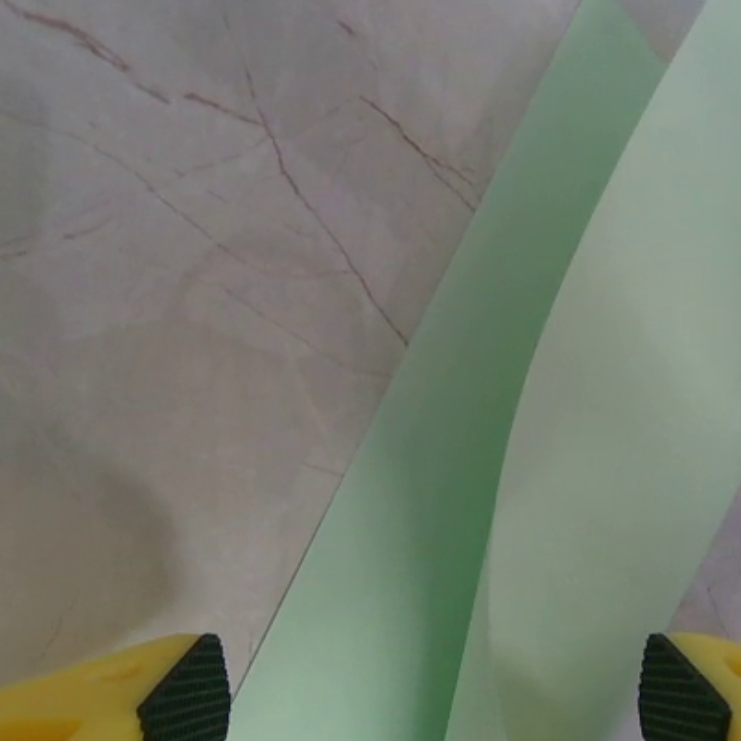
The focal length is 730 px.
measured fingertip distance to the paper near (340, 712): 3.9 cm
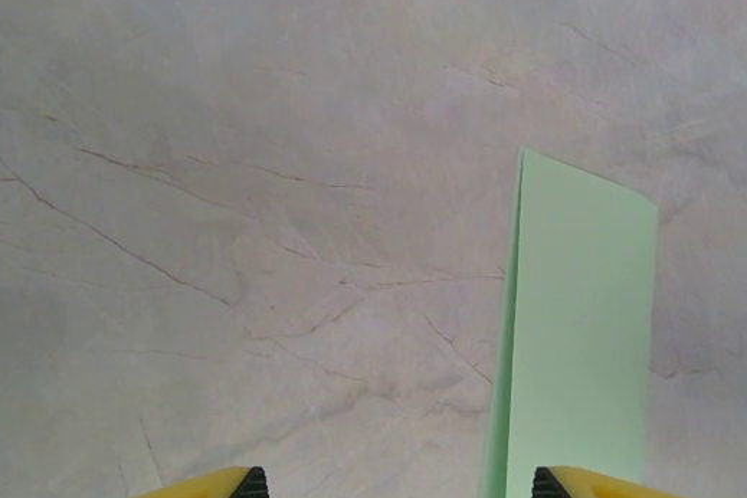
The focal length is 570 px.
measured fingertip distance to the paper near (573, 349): 17.3 cm
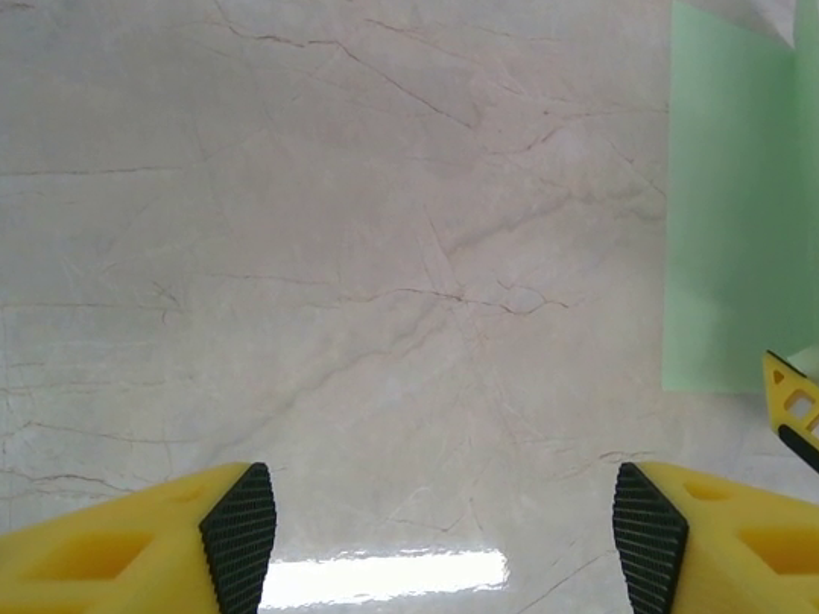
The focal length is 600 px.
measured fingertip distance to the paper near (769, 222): 28.8 cm
